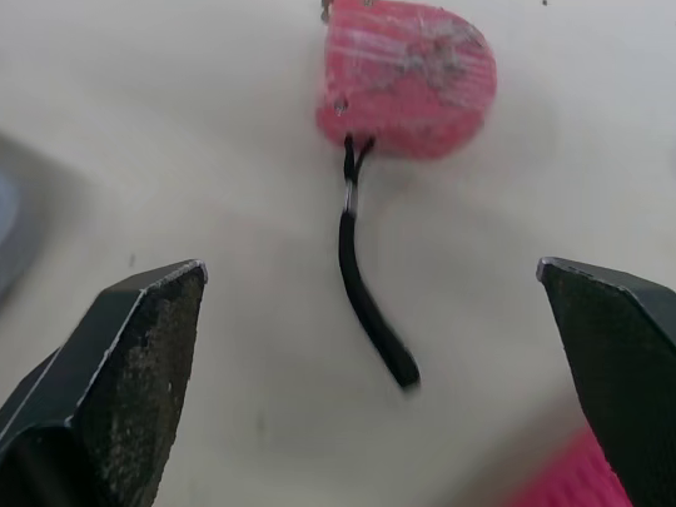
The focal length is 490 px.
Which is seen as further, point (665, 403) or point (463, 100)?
point (463, 100)

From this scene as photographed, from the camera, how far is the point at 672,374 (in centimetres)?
6.4

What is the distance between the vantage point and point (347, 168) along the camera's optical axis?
6.24 inches

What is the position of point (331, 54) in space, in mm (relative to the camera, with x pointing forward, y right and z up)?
(166, -2, 68)

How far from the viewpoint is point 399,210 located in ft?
0.50

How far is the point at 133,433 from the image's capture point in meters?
0.07

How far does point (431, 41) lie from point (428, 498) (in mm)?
142

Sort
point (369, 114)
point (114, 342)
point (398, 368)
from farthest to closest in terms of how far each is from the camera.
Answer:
point (369, 114), point (398, 368), point (114, 342)

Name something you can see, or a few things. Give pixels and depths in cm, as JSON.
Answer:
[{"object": "pink tape measure", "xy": [411, 75], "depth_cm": 16.4}]

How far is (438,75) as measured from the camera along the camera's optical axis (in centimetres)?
16.5

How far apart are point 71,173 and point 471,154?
129mm

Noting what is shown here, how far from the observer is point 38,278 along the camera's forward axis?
136 millimetres

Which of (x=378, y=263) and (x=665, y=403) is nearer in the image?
(x=665, y=403)

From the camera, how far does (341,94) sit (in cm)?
16.1

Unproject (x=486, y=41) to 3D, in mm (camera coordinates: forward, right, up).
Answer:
(180, 55, 78)

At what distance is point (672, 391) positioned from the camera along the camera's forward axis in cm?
6.4

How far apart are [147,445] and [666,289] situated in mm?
81

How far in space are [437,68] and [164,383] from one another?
0.449 ft
